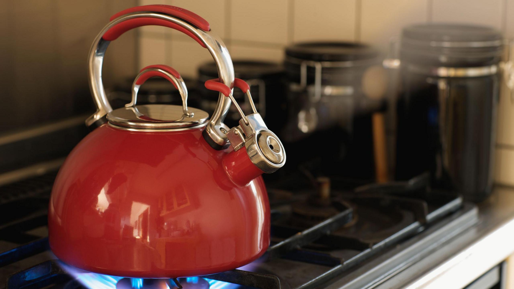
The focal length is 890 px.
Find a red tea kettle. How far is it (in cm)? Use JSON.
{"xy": [163, 174], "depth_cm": 82.4}
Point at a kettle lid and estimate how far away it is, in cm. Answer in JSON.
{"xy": [157, 118], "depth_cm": 87.2}
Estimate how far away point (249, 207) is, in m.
0.860
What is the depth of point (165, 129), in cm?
85.5
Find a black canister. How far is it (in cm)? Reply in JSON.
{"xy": [448, 106], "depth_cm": 119.4}
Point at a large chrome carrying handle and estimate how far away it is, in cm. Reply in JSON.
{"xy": [170, 21], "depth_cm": 85.9}
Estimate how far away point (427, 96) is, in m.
1.212
